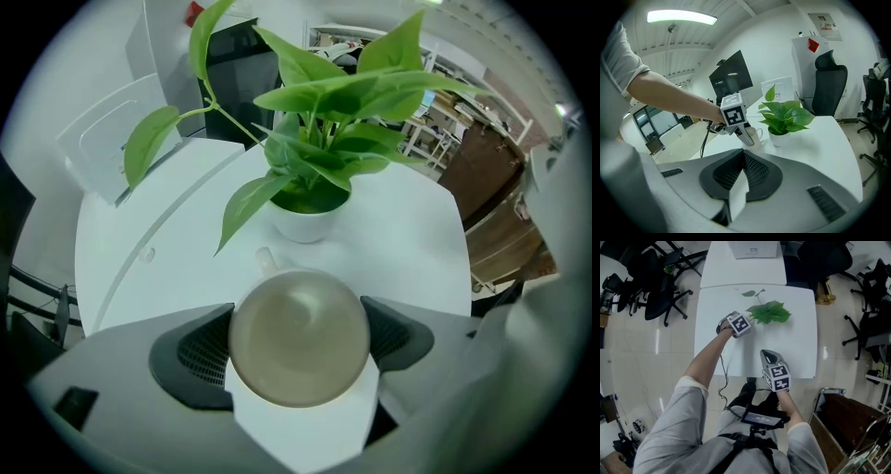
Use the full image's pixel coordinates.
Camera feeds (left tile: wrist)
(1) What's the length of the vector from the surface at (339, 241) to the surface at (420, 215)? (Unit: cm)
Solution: 18.7 centimeters
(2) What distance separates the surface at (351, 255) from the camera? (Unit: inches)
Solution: It's about 7.2 inches away.
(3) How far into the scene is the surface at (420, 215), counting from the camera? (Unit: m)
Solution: Roughly 0.217 meters.
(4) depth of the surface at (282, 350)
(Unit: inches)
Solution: That's 3.0 inches.
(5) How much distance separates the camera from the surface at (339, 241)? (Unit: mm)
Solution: About 192 millimeters.
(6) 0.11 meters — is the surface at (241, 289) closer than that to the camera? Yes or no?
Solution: No
